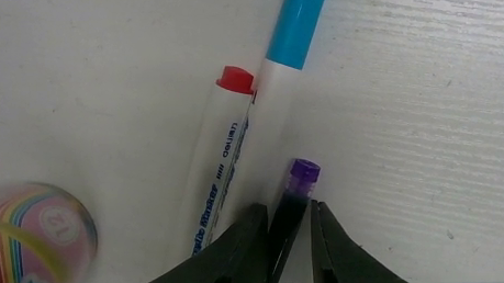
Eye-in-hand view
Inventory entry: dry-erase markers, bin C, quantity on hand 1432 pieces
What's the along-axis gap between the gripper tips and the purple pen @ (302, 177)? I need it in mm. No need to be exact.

8

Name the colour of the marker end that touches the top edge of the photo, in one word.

Blue

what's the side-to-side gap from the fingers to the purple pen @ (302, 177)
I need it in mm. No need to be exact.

right 5

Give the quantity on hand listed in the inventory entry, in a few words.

1432 pieces

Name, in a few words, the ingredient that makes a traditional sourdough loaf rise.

Sourdough starter (wild yeast)

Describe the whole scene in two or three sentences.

A black gripper reaches in from the bottom edge over a pale tabletop, with a dark, purple-ended stick or pen between its fingers. Two white markers lie beside it, one with a red end and one with a blue end. A rounded object with pastel colours is partly visible at the lower left.

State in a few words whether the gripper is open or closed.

Partly open

